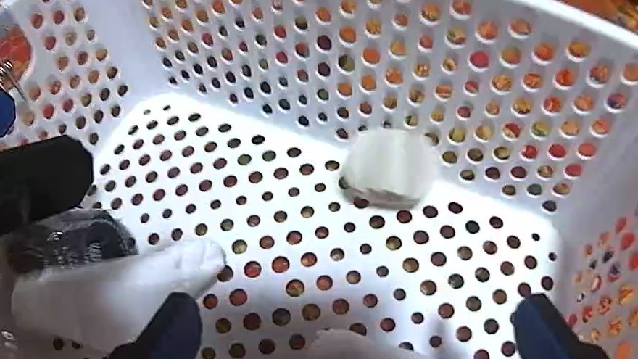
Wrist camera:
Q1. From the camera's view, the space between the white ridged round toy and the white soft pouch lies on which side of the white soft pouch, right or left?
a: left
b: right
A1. b: right

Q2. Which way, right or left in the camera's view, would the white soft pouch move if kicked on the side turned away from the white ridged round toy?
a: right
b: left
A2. a: right

